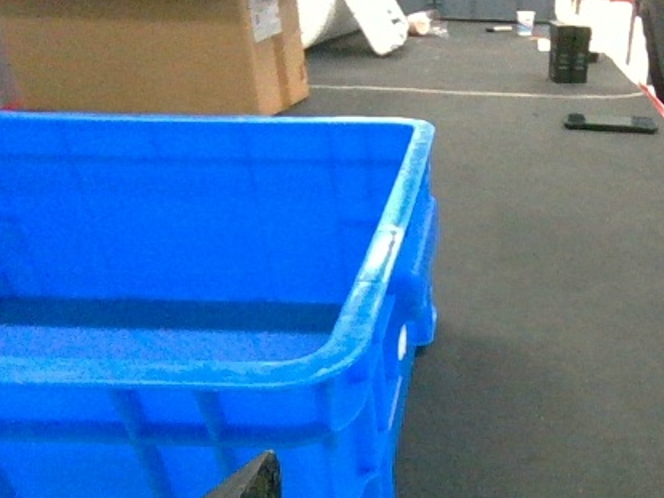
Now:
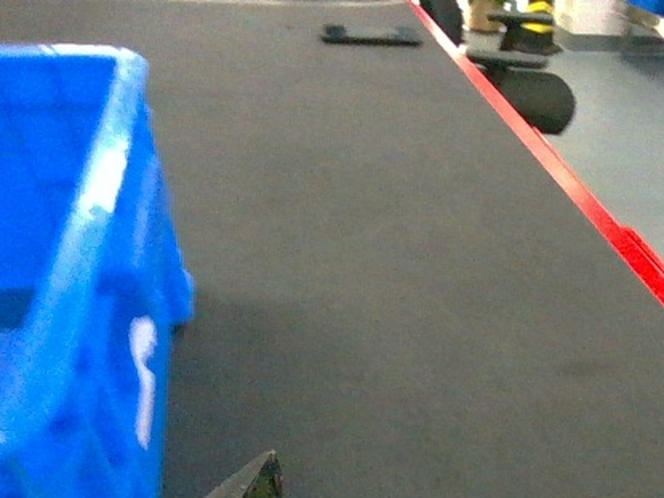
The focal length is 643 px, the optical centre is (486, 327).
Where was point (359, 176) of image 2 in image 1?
[586, 243]
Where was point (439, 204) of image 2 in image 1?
[660, 273]
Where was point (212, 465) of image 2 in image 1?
[433, 466]
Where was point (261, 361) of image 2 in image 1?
[484, 388]
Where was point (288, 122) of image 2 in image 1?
[528, 193]
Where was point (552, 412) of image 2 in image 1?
out of view
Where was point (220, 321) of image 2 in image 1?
[453, 350]
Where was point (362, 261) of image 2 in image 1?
[582, 316]
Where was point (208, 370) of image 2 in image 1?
[440, 388]
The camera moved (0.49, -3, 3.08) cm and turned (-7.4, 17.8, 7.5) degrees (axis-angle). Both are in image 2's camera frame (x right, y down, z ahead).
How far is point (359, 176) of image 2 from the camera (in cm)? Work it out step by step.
Match in image 1: (586, 243)
Lens distortion: small
Without the rotation = (586, 243) rotated by (7.4, -17.8, -7.5) degrees = (367, 156)
Disparity in y = 156 - 176 = -20 px
Pixels from centre = 156 - 327 = -171 px
Depth = (focal length * move down - pixels from centre * move ahead) / disparity = (643 * (-3) - (-171) * 3.08) / (-20) = (-1929 - (-526.68)) / (-20) = -1402.32 / (-20) = 70.1 cm
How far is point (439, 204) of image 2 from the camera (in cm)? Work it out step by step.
Match in image 1: (660, 273)
Lens distortion: small
Without the rotation = (660, 273) rotated by (7.4, -17.8, -7.5) degrees = (444, 182)
Disparity in y = 182 - 204 = -22 px
Pixels from centre = 182 - 327 = -145 px
Depth = (focal length * move down - pixels from centre * move ahead) / disparity = (643 * (-3) - (-145) * 3.08) / (-22) = (-1929 - (-446.6)) / (-22) = -1482.4 / (-22) = 67.4 cm
